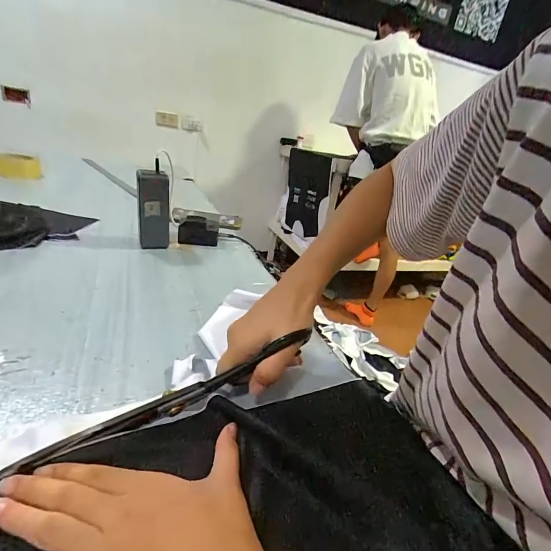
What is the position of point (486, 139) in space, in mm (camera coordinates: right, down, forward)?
(145, -93, 233)

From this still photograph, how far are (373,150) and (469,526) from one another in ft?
5.008

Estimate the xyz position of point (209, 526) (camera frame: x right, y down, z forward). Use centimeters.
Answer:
(-3.7, 13.9, 18.8)

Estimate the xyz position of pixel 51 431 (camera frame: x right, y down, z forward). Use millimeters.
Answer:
(-153, 106, 231)

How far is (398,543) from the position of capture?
24.2 cm

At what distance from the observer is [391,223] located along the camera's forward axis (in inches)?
14.23

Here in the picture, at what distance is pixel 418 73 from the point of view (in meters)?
1.393

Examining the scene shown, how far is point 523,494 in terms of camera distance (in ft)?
0.674

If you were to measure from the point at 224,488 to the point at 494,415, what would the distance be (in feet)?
0.616

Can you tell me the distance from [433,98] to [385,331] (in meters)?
1.091

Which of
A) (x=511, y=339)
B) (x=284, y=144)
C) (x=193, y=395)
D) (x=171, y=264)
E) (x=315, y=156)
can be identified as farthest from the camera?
(x=284, y=144)

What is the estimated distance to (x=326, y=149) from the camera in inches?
93.26

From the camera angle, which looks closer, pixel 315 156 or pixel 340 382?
pixel 340 382

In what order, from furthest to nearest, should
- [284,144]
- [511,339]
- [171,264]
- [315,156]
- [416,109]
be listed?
[284,144] → [315,156] → [416,109] → [171,264] → [511,339]

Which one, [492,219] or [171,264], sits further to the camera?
[171,264]

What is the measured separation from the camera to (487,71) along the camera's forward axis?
58.96 inches

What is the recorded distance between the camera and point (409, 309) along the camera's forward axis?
1.817 m

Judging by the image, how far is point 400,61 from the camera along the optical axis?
132.2 centimetres

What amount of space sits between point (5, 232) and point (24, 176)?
592 millimetres

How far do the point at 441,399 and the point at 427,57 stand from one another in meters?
1.597

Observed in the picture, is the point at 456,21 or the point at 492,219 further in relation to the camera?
the point at 456,21

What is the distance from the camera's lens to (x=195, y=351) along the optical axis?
36.7 centimetres

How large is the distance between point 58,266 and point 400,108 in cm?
138.4
